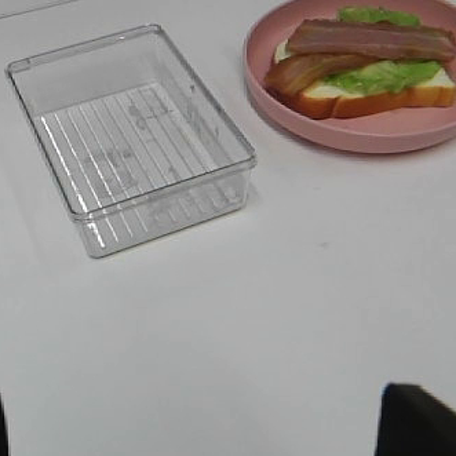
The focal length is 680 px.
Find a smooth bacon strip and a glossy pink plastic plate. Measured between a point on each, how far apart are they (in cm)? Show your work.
Smooth bacon strip: pixel (374, 39), depth ≈ 54.6 cm
Glossy pink plastic plate: pixel (409, 128), depth ≈ 54.0 cm
Offset across the image ≈ 7.7 cm
Depth offset = 54.6 − 54.0 = 0.6 cm
Total distance = √(offset across the image² + depth offset²) = √(7.7² + 0.6²) = 7.7 cm
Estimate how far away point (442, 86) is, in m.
0.543
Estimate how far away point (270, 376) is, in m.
0.406
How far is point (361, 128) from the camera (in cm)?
54.3
